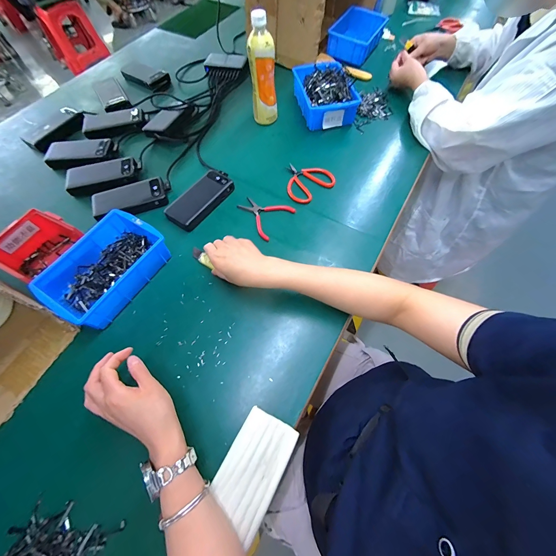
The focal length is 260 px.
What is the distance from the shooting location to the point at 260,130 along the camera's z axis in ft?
2.380

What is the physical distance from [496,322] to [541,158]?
1.982 feet

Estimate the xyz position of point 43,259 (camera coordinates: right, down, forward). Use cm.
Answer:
(-47.7, -3.7, 53.0)

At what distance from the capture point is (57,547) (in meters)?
0.337

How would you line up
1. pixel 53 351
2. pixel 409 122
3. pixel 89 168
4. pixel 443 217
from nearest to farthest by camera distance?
pixel 53 351
pixel 89 168
pixel 409 122
pixel 443 217

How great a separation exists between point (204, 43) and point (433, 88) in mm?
840

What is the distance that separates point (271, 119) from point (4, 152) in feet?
2.358

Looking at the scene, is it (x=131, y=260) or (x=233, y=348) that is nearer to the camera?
(x=233, y=348)

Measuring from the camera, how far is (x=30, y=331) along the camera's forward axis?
456 millimetres

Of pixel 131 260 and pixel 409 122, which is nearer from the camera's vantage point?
pixel 131 260

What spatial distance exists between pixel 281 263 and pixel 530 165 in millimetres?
686

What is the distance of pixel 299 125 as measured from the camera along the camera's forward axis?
720 millimetres

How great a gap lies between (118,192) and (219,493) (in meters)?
0.597

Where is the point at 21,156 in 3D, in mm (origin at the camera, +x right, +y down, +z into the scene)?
(-676, -319, 687)

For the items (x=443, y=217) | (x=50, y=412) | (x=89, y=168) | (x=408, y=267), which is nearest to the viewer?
(x=50, y=412)

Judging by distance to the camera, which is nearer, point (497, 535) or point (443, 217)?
point (497, 535)

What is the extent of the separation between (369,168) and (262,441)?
615mm

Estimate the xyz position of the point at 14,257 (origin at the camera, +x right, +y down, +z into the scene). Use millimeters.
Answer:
(-519, -41, 514)

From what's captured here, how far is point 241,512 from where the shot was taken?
1.114 feet

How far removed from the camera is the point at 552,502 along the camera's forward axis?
161mm

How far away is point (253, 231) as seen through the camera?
547 millimetres

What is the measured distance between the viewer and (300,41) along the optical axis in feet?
2.514

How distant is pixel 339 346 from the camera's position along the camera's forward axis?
612 millimetres
